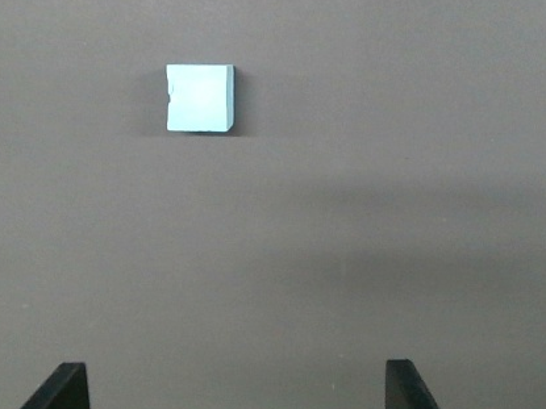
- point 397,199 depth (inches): 22.2
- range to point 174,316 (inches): 23.9
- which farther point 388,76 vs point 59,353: point 59,353
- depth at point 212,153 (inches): 21.8
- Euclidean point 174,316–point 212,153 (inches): 8.0
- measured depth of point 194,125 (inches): 19.6
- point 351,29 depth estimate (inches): 20.4
